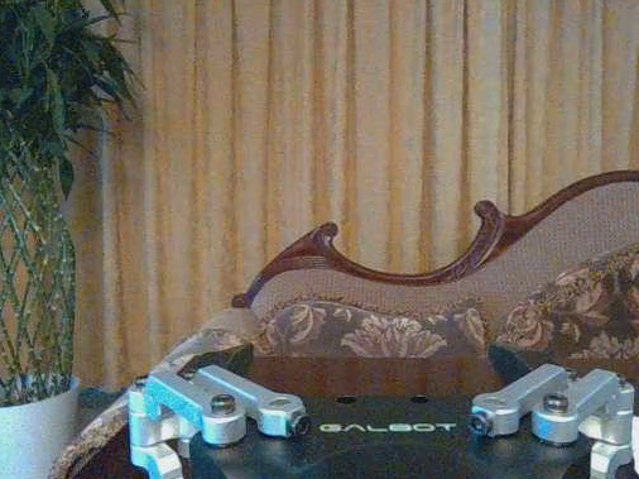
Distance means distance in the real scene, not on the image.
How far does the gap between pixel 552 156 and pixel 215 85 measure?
1580 mm

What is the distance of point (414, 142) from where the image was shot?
222.3 centimetres

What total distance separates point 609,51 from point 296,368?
229.4cm

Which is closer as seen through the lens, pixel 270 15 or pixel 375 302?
pixel 375 302

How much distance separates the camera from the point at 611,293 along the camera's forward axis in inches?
56.60

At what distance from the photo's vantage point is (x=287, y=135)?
226.8cm

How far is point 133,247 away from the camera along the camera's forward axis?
235.8cm

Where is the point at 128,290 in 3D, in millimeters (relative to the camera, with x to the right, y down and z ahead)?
(-901, 238, 2393)

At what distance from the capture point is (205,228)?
2358mm

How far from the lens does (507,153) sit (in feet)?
7.225

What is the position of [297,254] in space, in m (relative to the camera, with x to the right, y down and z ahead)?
(-0.077, 0.053, 1.768)

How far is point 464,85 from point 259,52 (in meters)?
0.928

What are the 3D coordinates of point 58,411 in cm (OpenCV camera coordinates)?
(-88.5, 58.4, 172.8)

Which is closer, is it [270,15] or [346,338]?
[346,338]

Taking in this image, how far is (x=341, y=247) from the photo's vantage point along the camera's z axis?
2.282 meters

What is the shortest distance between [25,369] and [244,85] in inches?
56.08

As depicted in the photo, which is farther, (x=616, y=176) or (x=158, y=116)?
(x=158, y=116)

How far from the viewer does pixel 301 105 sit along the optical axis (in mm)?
2245

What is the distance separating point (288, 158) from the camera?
2276mm

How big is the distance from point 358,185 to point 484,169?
1.864 feet

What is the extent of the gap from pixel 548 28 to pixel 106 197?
7.048ft
